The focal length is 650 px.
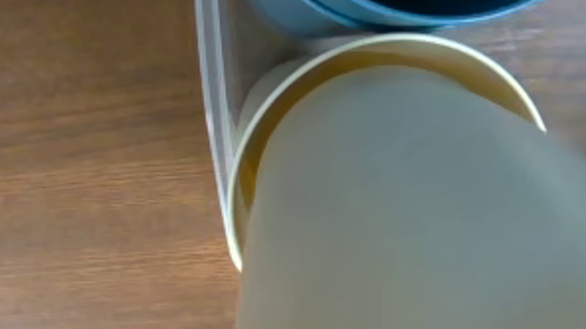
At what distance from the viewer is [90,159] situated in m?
0.34

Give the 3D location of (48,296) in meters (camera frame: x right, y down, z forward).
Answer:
(-0.137, 0.074, 0.345)

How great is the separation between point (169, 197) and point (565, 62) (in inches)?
8.90

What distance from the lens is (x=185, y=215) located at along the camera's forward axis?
349 millimetres

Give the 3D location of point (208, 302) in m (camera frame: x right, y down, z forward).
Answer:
(-0.048, 0.078, 0.356)

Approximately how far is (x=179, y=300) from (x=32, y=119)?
0.13 meters

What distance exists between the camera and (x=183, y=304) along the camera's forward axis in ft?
1.16

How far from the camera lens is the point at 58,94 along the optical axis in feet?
1.10

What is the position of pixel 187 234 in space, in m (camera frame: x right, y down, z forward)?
(-0.059, 0.039, 0.350)

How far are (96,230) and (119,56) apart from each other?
9.5 centimetres

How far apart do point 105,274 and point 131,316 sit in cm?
2.8

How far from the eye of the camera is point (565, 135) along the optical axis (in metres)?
0.37

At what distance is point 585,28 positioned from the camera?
0.36m

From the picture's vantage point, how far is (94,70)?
0.34m

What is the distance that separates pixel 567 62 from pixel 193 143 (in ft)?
0.68

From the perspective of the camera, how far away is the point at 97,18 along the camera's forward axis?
1.098 ft

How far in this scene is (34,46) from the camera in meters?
0.33
